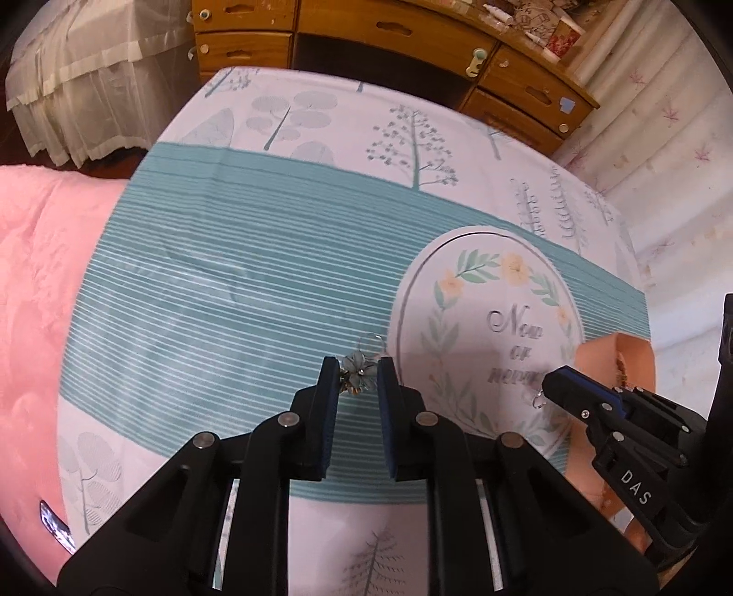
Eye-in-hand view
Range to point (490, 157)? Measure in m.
0.26

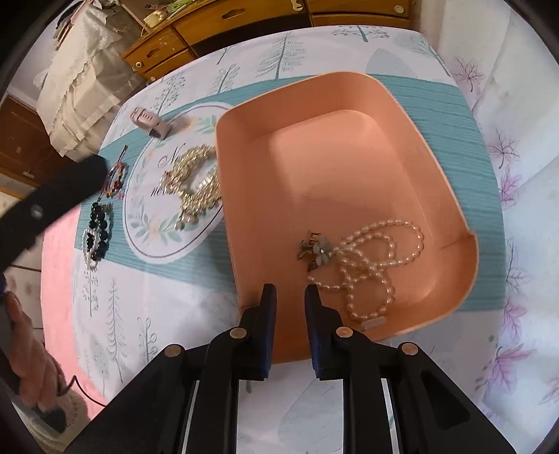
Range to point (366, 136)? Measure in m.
0.15

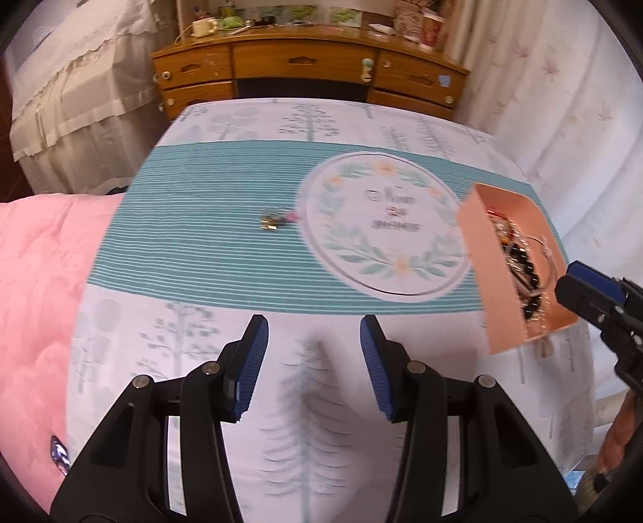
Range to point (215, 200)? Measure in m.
0.25

